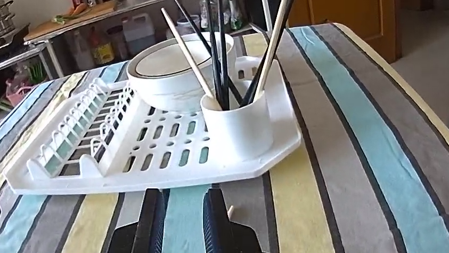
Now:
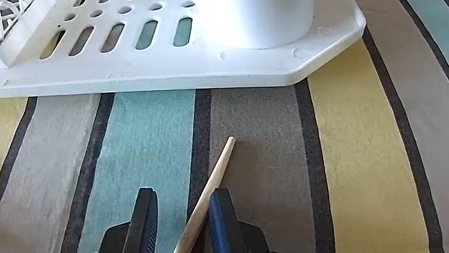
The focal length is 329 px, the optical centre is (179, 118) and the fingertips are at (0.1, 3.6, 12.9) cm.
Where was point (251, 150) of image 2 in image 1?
[237, 210]
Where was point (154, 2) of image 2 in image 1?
[186, 138]
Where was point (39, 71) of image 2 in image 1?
[124, 179]
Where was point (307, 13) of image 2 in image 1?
[267, 138]
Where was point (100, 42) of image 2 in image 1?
[158, 163]
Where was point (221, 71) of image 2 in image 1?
[223, 173]
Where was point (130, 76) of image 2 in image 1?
[177, 180]
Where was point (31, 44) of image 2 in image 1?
[115, 163]
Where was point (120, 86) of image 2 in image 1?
[172, 185]
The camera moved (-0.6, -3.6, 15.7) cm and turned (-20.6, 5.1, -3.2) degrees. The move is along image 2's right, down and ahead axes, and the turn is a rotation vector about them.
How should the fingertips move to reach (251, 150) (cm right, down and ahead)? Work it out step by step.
Same point in image 1: (237, 210)
Lens distortion: too large to triangulate
Estimated depth ≈ 13.8 cm
Right of the camera = (x − centre x) × depth / focal length = (251 − 179) × 13.8 / 329 = 3.0 cm
Down from the camera = (y − centre y) × depth / focal length = (150 − 118) × 13.8 / 329 = 1.3 cm
Offset = (right, down, depth) − fingertips = (3.0, 1.3, 13.8) − (0.1, 3.6, 12.9) = (2.9, -2.3, 0.9) cm
Is that point where the fingertips would close? no
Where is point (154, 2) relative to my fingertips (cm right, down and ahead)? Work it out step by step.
Same point in image 1: (186, 138)
Lens distortion: too large to triangulate
Estimated depth ≈ 21.9 cm
Right of the camera ≈ -1.8 cm
Down from the camera ≈ -8.0 cm
Offset = (right, down, depth) − fingertips = (-1.8, -8.0, 21.9) − (0.1, 3.6, 12.9) = (-1.9, -11.6, 9.0) cm
Is that point where the fingertips would close? no
